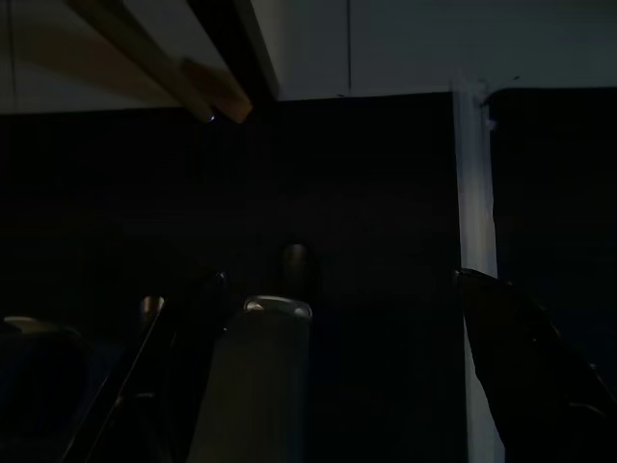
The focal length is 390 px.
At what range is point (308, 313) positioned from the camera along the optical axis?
0.32 meters

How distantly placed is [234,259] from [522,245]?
0.46 meters

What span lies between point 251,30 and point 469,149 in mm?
406

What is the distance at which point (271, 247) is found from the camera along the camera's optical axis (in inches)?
25.20

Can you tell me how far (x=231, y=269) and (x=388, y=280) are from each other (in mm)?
256

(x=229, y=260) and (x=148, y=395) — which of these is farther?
(x=229, y=260)

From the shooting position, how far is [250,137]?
2.099 ft

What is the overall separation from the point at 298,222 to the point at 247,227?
0.09 metres

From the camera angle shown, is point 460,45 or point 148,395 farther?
point 460,45

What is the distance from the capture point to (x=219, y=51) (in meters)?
0.38

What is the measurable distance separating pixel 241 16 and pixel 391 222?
1.283 ft

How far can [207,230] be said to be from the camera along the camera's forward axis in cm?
64.6

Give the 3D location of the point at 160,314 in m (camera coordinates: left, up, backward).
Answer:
(0.032, -0.019, -0.082)

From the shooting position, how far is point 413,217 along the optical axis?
61.8cm

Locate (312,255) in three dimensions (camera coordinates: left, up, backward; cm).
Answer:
(-0.5, -4.6, -63.0)

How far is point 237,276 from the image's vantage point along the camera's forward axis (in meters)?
0.64

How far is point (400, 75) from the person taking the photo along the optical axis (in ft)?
2.08

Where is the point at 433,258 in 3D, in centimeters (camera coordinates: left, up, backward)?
(-19.5, -5.1, -61.2)

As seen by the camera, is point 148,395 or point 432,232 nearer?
point 148,395

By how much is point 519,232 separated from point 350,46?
40.8 cm

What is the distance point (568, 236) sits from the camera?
23.45 inches
